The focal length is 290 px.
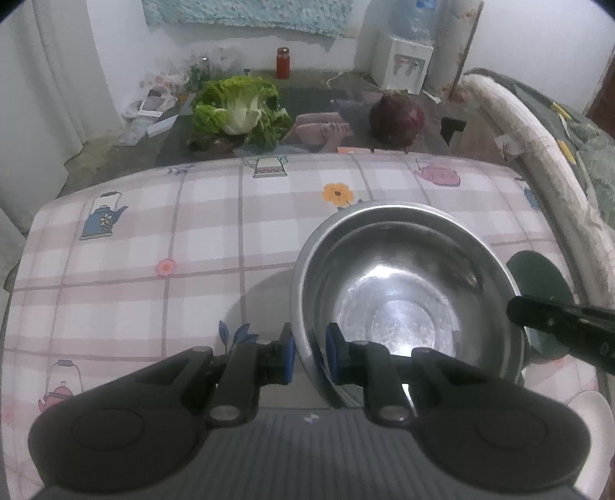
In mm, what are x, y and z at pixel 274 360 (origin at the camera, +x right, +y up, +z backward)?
(-13, -36, -101)

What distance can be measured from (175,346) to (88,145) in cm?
155.8

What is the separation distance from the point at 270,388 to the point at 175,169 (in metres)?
0.303

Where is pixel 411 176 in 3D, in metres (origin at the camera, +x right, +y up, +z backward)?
(0.134, 0.113, -0.349)

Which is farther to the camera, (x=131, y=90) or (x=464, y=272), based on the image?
(x=131, y=90)

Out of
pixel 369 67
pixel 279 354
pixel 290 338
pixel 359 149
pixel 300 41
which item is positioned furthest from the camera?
pixel 369 67

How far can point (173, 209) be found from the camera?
0.293m

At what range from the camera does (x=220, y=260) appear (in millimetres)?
266

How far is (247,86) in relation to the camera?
1.271 ft

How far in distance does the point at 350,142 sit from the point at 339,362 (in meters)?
0.440

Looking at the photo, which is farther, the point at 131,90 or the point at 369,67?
the point at 369,67

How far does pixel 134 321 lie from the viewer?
8.89 inches

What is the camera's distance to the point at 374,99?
55.2cm

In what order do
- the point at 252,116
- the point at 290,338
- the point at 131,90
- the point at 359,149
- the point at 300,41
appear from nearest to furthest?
the point at 290,338, the point at 252,116, the point at 359,149, the point at 131,90, the point at 300,41

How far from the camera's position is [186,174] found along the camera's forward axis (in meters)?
0.328

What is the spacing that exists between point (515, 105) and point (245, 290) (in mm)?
623

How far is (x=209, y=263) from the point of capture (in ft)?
0.863

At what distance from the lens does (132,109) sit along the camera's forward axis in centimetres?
118.8

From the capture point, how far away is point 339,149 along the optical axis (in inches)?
17.61

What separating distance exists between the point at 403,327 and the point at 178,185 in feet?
0.951

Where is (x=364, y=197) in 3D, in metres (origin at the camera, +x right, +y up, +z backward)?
(0.063, 0.074, -0.320)

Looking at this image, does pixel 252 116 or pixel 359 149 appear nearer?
pixel 252 116

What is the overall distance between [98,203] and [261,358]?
339mm
